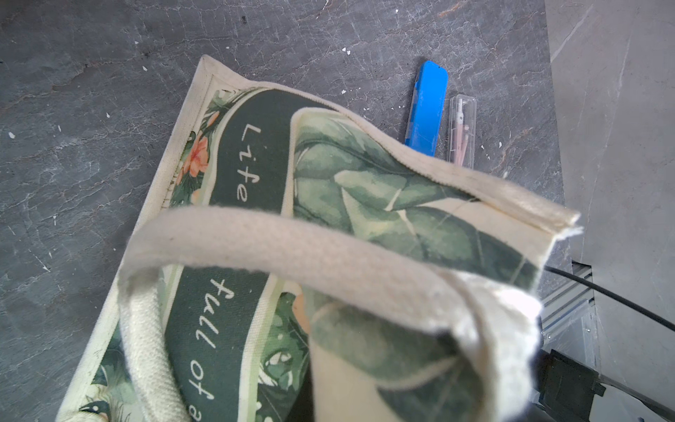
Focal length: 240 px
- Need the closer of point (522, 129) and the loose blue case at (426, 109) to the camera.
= loose blue case at (426, 109)
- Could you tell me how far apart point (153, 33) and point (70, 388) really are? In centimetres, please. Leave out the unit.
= 34.6
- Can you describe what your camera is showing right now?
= A fabric bag with a green leaf print and white lettering lies on a dark grey marbled surface, with a blue item and a slim clear case behind it.
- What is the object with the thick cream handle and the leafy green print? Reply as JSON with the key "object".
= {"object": "tote bag"}
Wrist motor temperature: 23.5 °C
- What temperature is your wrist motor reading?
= 23.5 °C
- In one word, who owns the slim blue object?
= Unknown
